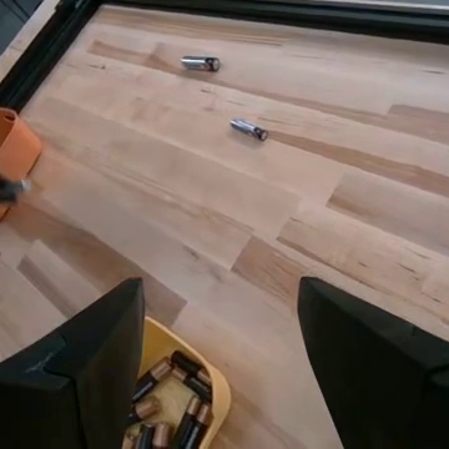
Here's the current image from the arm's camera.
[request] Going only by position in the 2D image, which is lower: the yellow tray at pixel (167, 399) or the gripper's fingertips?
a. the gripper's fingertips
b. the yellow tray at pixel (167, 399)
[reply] b
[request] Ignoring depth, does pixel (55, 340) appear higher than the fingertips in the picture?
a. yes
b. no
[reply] b
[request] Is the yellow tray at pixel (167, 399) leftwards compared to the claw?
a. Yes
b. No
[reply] a
